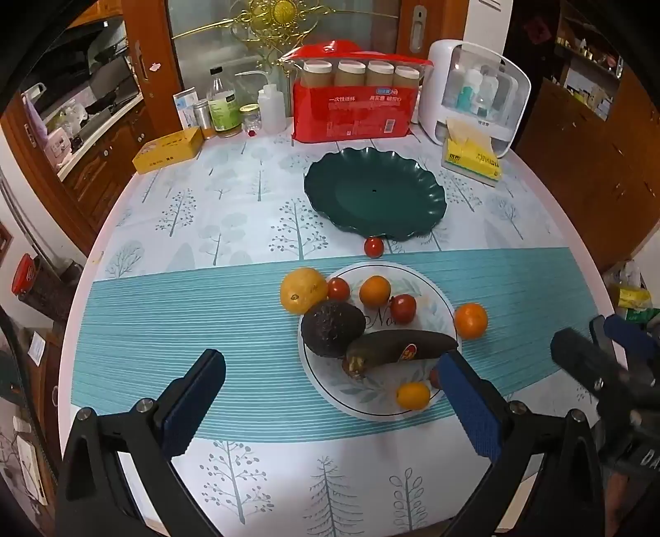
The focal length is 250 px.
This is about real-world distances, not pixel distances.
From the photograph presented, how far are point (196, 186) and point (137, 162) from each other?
24.8 cm

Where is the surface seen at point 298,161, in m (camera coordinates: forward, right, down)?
(0.472, -0.061, -0.239)

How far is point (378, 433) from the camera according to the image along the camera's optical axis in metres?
0.23

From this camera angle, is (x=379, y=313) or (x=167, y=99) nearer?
(x=379, y=313)

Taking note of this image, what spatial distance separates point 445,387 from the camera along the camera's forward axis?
0.317 feet

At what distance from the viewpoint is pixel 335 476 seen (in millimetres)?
207

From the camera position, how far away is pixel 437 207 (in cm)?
38.2

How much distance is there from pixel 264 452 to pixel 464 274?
35.2 centimetres

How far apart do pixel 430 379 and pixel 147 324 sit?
1.240 feet

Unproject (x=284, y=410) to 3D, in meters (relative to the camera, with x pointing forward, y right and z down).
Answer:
(0.246, -0.047, 0.141)

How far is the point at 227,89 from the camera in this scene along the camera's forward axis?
456 millimetres

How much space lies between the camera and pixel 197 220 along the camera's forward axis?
389 mm

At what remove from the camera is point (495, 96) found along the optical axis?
1.346ft

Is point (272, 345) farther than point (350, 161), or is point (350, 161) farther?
point (350, 161)

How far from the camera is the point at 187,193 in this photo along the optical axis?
429mm

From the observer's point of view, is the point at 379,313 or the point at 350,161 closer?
the point at 379,313

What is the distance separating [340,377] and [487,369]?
19.1cm
